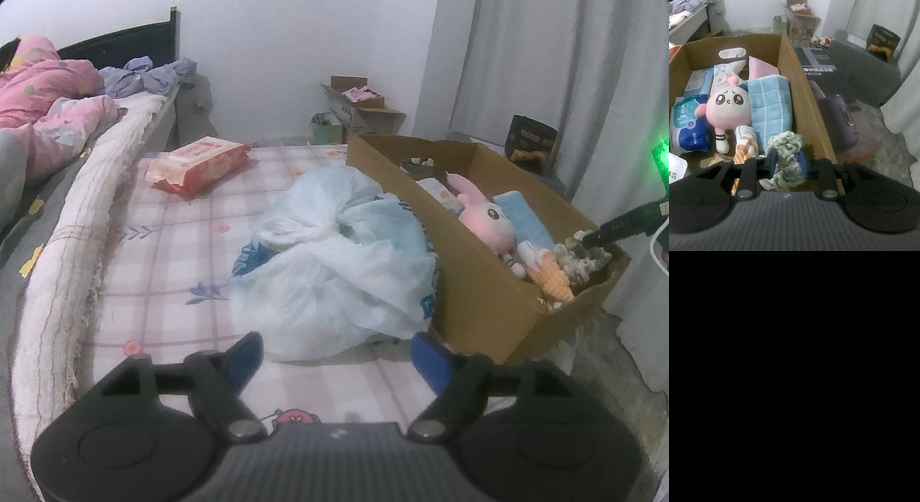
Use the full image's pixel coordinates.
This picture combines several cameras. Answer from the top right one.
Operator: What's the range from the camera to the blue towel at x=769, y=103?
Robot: Somewhere near 234 mm.
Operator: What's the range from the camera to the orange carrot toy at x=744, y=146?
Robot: Somewhere near 186 mm.
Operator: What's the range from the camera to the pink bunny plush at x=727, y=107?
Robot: Somewhere near 215 mm.
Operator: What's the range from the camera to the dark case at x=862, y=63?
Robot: Somewhere near 755 mm.
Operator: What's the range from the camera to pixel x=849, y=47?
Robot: Somewhere near 719 mm.
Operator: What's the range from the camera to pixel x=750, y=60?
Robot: Somewhere near 308 mm.
